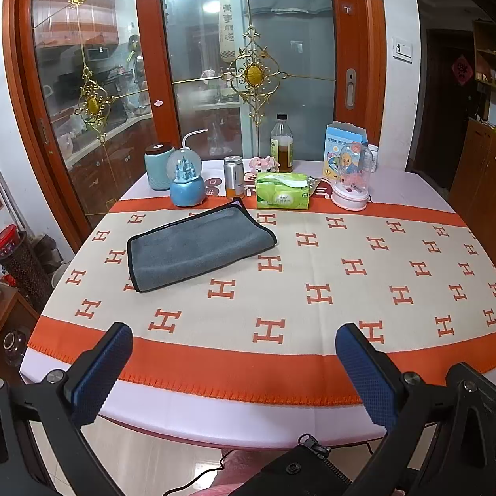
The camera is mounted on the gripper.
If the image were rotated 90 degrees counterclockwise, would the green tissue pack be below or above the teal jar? Above
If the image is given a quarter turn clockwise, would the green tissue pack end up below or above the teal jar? Below
